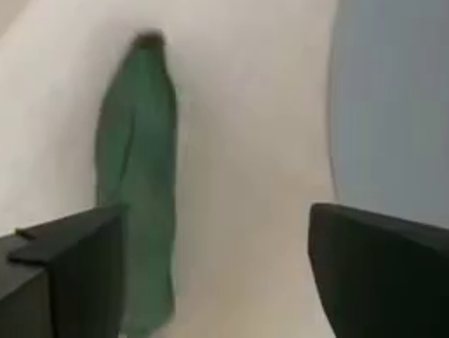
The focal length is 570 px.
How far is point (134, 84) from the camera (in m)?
0.226
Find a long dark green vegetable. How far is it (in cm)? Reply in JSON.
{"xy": [136, 133], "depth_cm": 22.5}
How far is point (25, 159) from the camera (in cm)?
24.5
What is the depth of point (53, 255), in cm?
6.6
